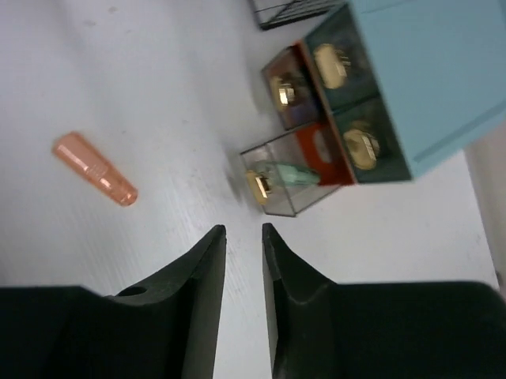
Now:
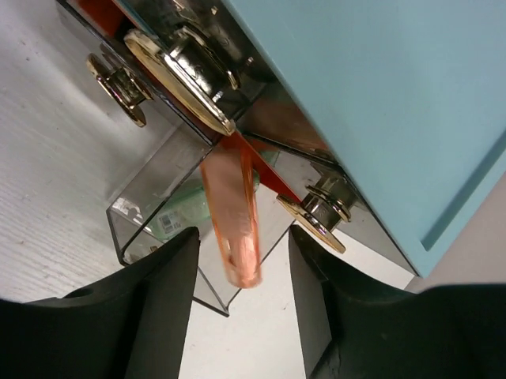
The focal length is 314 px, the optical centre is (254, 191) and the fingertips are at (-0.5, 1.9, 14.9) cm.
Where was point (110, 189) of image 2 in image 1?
[244, 147]
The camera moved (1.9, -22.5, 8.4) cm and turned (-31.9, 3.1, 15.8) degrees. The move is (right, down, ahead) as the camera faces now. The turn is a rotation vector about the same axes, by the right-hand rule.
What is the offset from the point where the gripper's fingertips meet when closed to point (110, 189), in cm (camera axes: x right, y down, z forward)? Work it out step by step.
In image 1: (244, 147)
Lens distortion: small
Without the rotation = (244, 147) rotated by (31.9, -3.1, -15.8) degrees = (177, -60)
Shift in y = -60 - 189 = -249 px
Pixels from centre = -60 - 191 = -251 px
Depth = (focal length * move down - pixels from centre * move ahead) / shift = (314 * (-22.5) - (-251) * 8.4) / (-249) = (-7065 - (-2108.4)) / (-249) = -4956.6 / (-249) = 19.9 cm
Right of the camera = (x - centre x) * depth / focal length = (110 - 254) * 19.9 / 314 = -9.1 cm
Down from the camera = (y - centre y) * depth / focal length = (189 - 191) * 19.9 / 314 = -0.1 cm
From the fingertips = (right, down, depth) - fingertips = (-9.1, -0.1, 19.9) - (-0.5, 1.9, 14.9) = (-8.6, -2.0, 5.0) cm
Is that point where the fingertips would close? no
